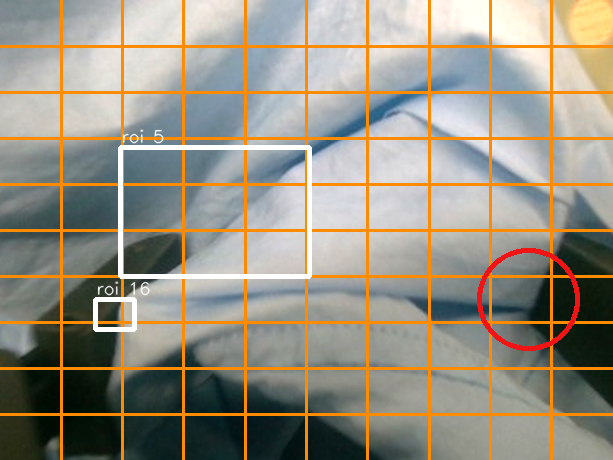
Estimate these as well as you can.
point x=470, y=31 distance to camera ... 0.076 m
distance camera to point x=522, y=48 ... 0.075 m
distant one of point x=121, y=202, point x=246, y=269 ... Point x=121, y=202
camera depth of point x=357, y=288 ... 0.070 m
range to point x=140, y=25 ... 0.092 m
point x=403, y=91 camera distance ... 0.083 m
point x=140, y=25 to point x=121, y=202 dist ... 0.040 m
